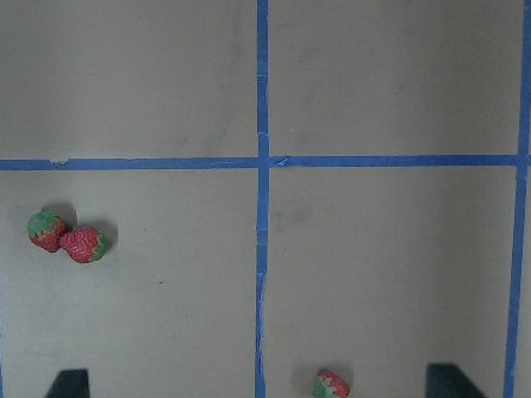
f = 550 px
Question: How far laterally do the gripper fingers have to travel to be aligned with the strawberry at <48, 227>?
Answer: Left 15.4 centimeters

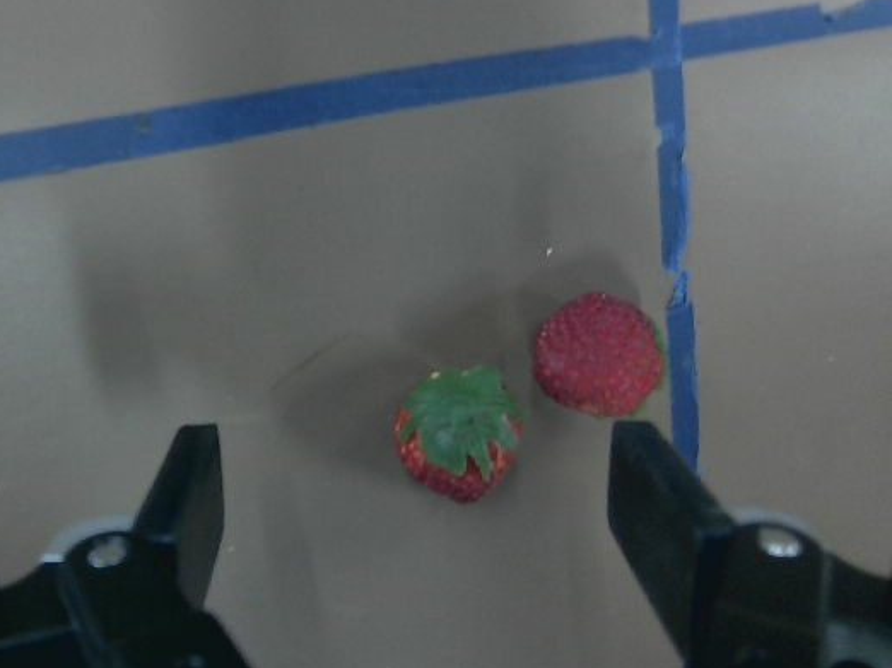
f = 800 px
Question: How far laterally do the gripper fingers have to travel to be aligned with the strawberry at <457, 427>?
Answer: Right 1.1 centimeters

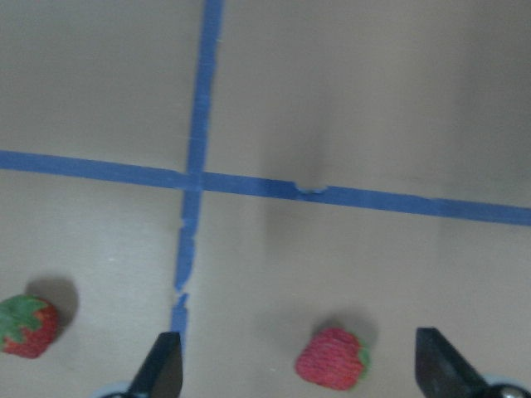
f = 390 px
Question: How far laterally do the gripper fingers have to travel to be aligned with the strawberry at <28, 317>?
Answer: Left 13.2 centimeters

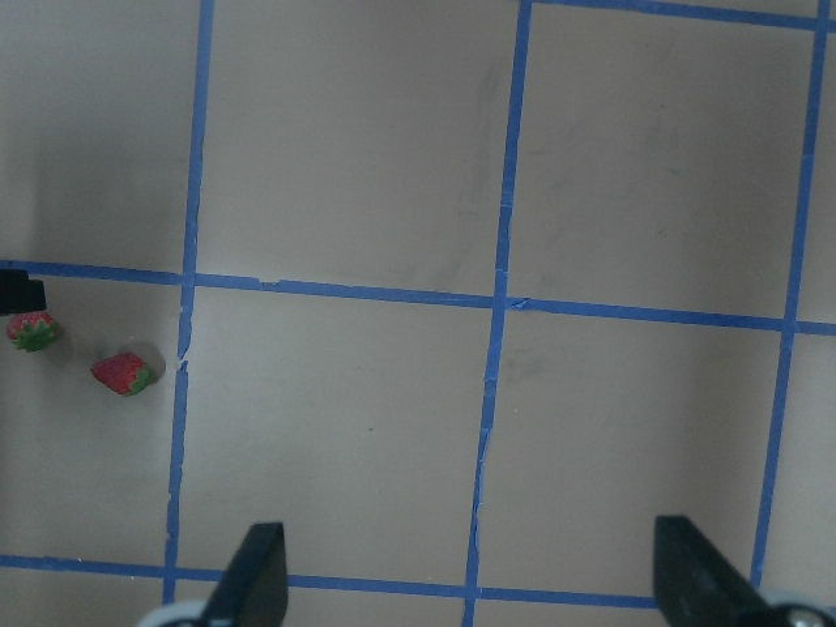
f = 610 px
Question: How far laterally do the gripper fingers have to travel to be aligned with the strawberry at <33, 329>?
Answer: Left 29.9 centimeters

